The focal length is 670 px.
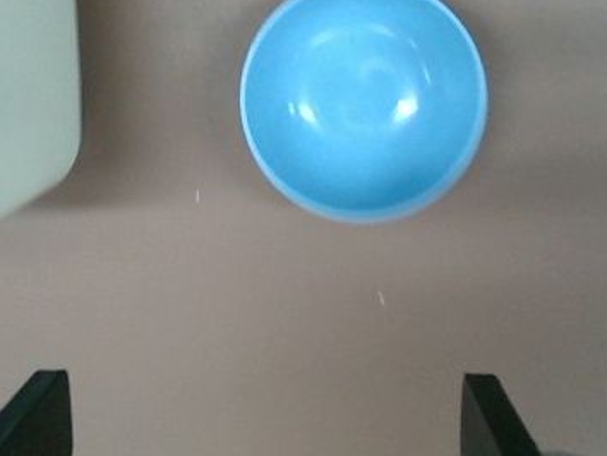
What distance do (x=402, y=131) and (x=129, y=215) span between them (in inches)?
7.34

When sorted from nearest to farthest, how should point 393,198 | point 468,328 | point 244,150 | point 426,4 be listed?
point 426,4, point 393,198, point 244,150, point 468,328

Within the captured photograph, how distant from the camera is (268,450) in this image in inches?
19.25

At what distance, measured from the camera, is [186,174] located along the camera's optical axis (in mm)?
432

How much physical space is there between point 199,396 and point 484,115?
0.274m

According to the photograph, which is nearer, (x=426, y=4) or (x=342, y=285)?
(x=426, y=4)

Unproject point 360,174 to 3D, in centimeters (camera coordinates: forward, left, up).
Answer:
(40.4, -3.5, 3.3)

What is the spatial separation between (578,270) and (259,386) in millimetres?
229

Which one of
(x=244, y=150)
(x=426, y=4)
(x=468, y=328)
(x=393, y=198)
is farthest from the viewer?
(x=468, y=328)

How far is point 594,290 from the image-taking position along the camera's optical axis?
1.448ft

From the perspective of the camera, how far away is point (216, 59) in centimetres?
40.8

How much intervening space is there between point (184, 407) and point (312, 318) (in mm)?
114

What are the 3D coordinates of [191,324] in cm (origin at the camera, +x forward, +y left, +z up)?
(46.3, 7.7, -6.5)

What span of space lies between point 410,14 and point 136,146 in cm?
19.2

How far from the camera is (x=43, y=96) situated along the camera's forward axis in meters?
0.345

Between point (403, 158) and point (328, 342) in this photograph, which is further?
point (328, 342)

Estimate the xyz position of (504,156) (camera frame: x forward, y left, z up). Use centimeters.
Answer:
(41.9, -12.8, 4.6)

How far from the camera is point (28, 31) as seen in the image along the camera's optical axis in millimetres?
321

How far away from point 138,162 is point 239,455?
222 millimetres

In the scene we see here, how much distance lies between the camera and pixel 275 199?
17.12 inches

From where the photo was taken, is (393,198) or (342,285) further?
(342,285)

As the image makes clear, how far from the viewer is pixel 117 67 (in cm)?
41.2

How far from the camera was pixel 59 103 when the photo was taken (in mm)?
366
